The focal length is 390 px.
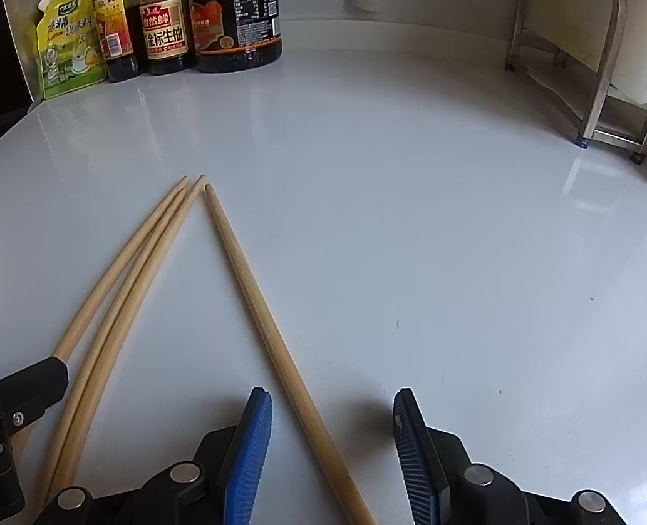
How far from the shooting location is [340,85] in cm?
33.4

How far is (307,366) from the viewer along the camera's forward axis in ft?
0.447

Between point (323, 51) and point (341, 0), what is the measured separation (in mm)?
75

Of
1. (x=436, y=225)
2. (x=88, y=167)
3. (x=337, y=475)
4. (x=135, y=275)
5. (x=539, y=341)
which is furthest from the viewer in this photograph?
(x=88, y=167)

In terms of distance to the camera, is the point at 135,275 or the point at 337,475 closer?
the point at 337,475

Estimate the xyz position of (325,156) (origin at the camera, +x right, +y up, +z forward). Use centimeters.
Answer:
(0.1, 6.7, 23.8)

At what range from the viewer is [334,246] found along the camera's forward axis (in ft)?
0.590

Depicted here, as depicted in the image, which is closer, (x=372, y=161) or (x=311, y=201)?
(x=311, y=201)

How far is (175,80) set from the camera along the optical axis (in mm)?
384

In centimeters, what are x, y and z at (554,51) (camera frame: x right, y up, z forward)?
(30.0, 29.4, 38.9)

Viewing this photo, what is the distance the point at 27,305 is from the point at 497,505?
219 mm

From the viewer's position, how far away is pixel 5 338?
0.478ft

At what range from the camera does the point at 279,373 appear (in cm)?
13.4

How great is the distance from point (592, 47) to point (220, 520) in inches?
15.43

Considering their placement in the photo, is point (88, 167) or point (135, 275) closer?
point (135, 275)

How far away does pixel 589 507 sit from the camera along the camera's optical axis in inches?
2.09

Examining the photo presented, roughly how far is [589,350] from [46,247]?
0.295 meters

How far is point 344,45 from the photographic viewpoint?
17.17 inches

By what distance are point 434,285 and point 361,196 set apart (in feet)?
0.230

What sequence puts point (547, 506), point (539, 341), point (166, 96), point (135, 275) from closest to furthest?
point (547, 506)
point (539, 341)
point (135, 275)
point (166, 96)

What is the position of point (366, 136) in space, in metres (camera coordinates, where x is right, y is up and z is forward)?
(0.029, 0.088, 0.258)

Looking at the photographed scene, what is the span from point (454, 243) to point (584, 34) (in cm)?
27.1

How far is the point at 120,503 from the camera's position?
0.065m
